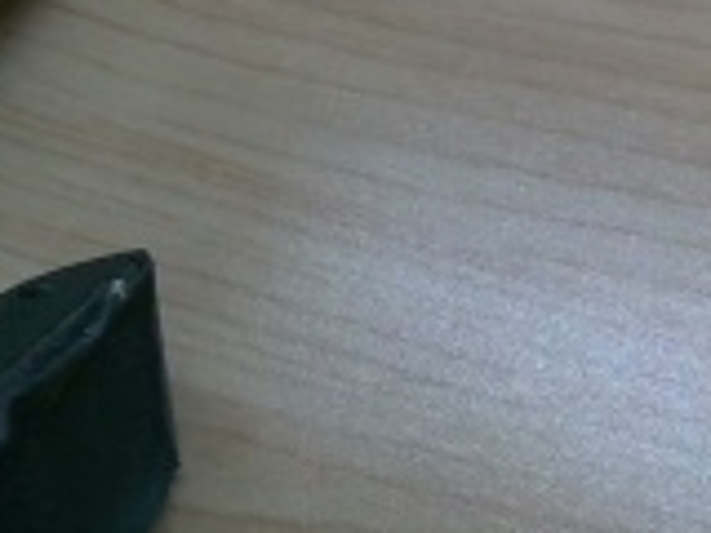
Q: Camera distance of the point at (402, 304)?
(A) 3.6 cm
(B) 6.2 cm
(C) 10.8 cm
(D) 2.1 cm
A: (C) 10.8 cm
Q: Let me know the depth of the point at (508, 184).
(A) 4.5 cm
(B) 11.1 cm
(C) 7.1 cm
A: (B) 11.1 cm
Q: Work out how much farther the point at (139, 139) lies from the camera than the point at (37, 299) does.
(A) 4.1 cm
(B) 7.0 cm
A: (A) 4.1 cm
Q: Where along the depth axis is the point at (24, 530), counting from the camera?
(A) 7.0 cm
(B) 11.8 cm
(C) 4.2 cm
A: (A) 7.0 cm
